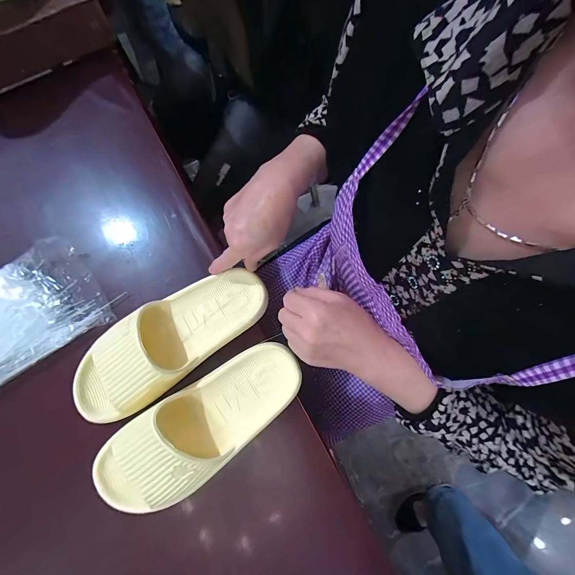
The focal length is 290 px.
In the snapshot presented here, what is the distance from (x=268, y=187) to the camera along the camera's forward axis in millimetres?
311

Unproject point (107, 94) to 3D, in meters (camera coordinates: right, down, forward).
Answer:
(-0.295, -0.317, 0.473)

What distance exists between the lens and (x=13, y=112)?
0.517m

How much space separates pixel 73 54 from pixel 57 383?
531mm

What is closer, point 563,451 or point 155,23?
point 563,451

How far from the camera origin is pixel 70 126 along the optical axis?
0.463 meters

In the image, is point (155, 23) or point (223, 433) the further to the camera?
point (155, 23)

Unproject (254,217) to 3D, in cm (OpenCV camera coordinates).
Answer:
(-3.6, -7.7, 31.3)

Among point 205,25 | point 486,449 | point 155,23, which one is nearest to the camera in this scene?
point 486,449

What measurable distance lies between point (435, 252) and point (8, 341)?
50.5 centimetres

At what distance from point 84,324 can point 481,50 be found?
1.543 ft

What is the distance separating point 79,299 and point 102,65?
0.435m

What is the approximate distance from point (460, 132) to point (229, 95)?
751 millimetres

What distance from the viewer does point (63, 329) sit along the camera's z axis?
0.385m

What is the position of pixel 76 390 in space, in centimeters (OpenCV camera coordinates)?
(-25.8, 12.6, 35.3)

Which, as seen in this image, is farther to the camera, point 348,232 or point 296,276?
point 296,276

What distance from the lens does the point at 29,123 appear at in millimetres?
549

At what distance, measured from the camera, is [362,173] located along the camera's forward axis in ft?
0.828

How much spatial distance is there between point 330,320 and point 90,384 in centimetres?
30.3

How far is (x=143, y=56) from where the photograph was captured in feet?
2.985

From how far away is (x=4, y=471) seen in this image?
410 millimetres

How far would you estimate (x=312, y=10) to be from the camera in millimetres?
482

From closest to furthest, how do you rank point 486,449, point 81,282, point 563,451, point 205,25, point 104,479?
point 563,451 → point 486,449 → point 104,479 → point 81,282 → point 205,25
